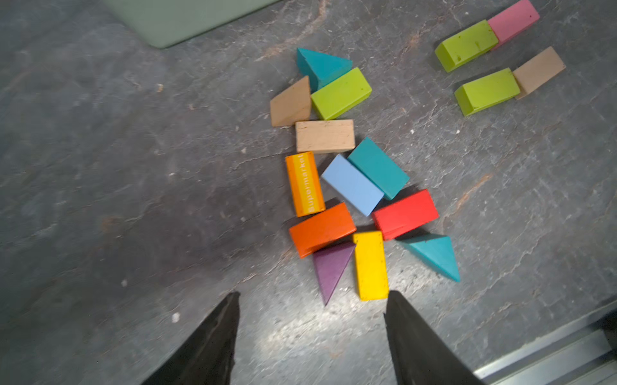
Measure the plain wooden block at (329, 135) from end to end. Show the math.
True span: about 5.9 cm
Endpoints: (296, 137), (354, 135)
Apparent span = sqrt((354 - 296)^2 + (137 - 135)^2) = 58 px
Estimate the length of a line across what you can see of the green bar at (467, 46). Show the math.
True span: about 3.2 cm
Endpoints: (459, 32), (473, 58)
Apparent span = sqrt((473 - 459)^2 + (58 - 32)^2) = 30 px
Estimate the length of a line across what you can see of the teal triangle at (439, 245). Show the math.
True span: about 3.1 cm
Endpoints: (427, 264), (447, 236)
Apparent span = sqrt((447 - 427)^2 + (264 - 236)^2) = 34 px
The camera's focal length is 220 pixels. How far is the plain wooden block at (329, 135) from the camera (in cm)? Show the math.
Depth = focal length * true span / apparent span = 220 * 5.9 / 58 = 22.4 cm
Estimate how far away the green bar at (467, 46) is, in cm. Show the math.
Depth = focal length * true span / apparent span = 220 * 3.2 / 30 = 23.5 cm
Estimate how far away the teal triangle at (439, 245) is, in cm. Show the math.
Depth = focal length * true span / apparent span = 220 * 3.1 / 34 = 20.1 cm
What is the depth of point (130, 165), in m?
0.222
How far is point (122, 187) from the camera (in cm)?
21.9
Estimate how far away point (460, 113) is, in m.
0.245
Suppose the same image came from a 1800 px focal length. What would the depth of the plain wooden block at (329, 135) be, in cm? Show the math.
Depth = focal length * true span / apparent span = 1800 * 5.9 / 58 = 183.1 cm
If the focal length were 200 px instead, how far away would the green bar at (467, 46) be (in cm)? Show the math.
Depth = focal length * true span / apparent span = 200 * 3.2 / 30 = 21.3 cm
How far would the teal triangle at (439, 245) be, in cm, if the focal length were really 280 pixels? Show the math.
Depth = focal length * true span / apparent span = 280 * 3.1 / 34 = 25.5 cm
